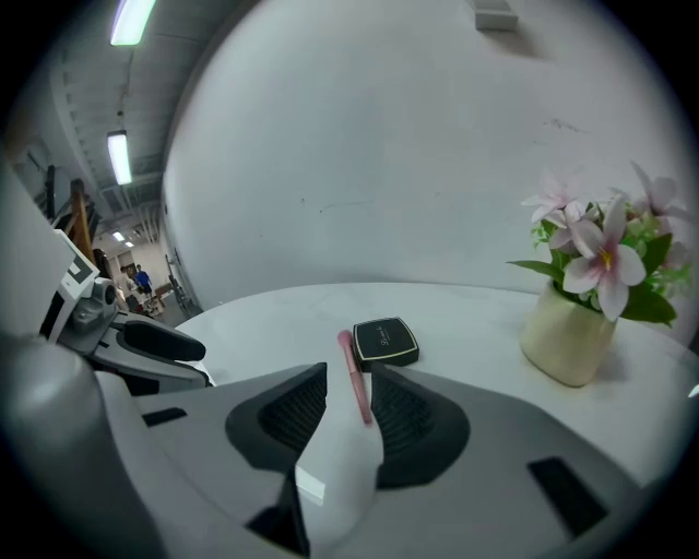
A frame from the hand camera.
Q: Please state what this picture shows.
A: The picture shows a robotic gripper above a white table that holds a slim pink tool, a black square case and a potted arrangement of pink flowers.
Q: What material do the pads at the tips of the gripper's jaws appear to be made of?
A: Black rubber or soft plastic
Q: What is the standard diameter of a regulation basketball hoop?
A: 18 inches (about 46 cm)
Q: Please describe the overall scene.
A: A gripper with grey arms and black ridged pads is positioned over a white table, with a slim pink tool and a dark square case near its tips. A cream pot of pale pink flowers stands to the right in front of a plain white wall. To the left, a long room with ceiling lights extends into the background, where people can be seen.
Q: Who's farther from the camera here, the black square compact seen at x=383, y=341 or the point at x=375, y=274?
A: The point at x=375, y=274.
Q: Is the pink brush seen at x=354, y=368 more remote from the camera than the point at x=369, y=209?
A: No.
